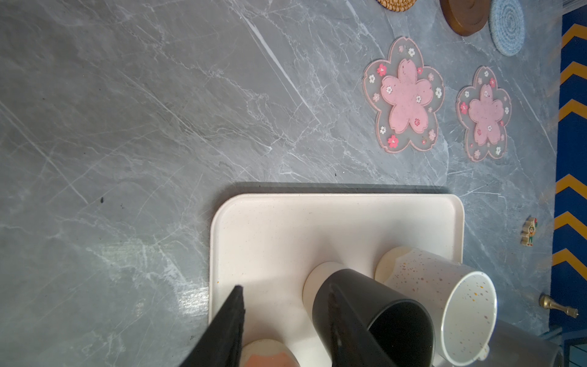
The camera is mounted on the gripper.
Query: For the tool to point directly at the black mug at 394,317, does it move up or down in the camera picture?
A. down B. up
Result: A.
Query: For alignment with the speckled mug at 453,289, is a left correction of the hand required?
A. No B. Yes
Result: A.
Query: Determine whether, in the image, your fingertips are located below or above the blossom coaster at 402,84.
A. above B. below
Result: B.
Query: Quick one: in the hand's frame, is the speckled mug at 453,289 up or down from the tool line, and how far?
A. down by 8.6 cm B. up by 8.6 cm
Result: A.
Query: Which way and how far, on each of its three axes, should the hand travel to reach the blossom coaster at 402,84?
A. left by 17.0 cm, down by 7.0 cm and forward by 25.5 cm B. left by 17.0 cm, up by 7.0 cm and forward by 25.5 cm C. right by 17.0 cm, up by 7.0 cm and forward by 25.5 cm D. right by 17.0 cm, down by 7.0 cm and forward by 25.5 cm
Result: C.
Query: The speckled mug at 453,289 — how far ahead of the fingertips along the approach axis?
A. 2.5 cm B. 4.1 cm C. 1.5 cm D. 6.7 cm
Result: D.
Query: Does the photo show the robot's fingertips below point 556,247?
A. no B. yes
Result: B.
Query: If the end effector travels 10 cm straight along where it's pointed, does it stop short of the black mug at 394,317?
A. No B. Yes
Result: A.
